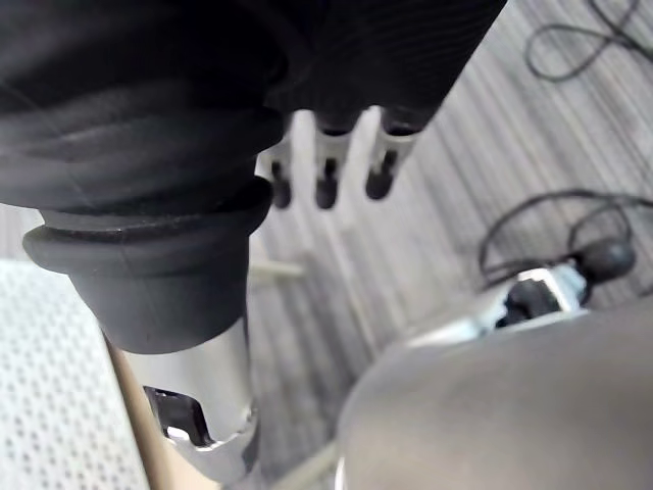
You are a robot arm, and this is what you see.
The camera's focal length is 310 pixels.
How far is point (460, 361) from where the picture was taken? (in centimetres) 14.6
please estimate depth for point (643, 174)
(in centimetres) 45.6
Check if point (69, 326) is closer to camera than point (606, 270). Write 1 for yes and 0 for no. 1
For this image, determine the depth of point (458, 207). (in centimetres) 58.4
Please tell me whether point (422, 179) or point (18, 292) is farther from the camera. point (422, 179)
